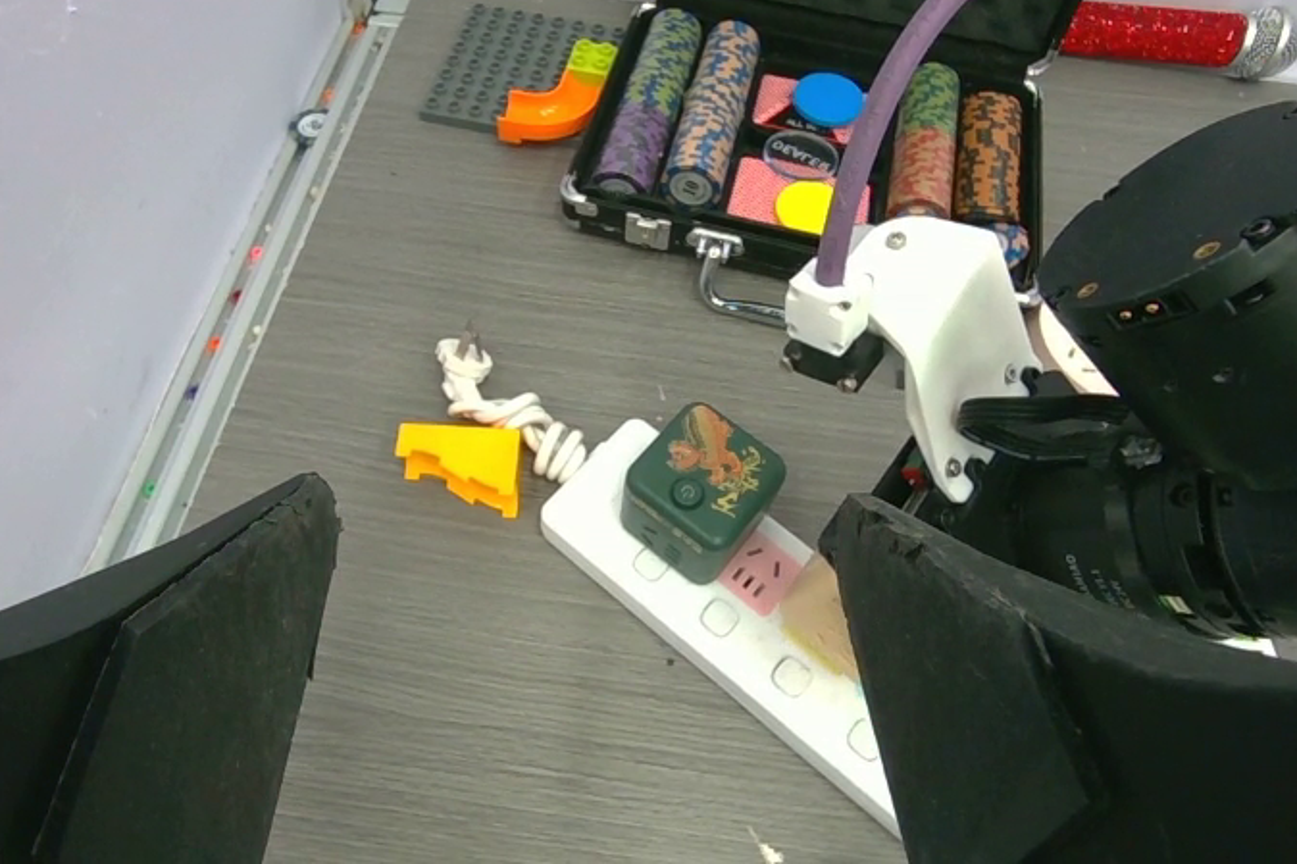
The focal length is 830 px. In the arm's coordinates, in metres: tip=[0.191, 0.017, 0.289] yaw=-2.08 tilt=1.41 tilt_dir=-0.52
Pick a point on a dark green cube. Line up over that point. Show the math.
Dark green cube: at (709, 478)
Going straight down, the gripper lands at: (577, 749)
Error right in the picture ~ 0.056 m
Error up in the picture ~ 0.100 m
Picture right, in the arm's axes = (cos(yaw), sin(yaw)) = (cos(-2.08), sin(-2.08)) = (-0.487, -0.873)
Picture up, in the arm's axes = (-sin(yaw), cos(yaw)) = (0.873, -0.487)
Move = error right * picture right + error up * picture up = 0.056 * (-0.487, -0.873) + 0.100 * (0.873, -0.487) = (0.060, -0.098) m
New position = tip + move = (0.191, 0.017) + (0.060, -0.098) = (0.251, -0.081) m
Distance to move = sqrt(0.060**2 + (-0.098)**2) = 0.115 m
Already lined up (within 0.02 m)? 0.115 >= 0.02, so no
